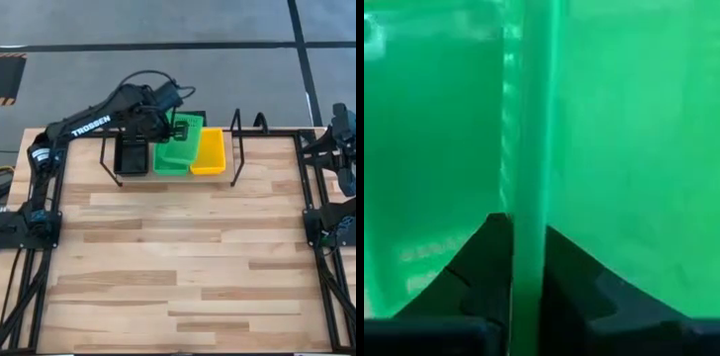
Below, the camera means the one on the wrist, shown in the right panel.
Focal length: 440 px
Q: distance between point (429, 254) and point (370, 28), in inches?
Looks like 4.9 in.
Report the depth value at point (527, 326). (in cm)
Point (527, 326) sits about 7.8 cm away.
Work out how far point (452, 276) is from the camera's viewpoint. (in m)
Estimated at 0.072 m.
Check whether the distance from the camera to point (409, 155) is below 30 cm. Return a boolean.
True
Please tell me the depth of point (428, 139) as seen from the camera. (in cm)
23.1 cm.
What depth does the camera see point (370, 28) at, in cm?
It's 20.4 cm away.
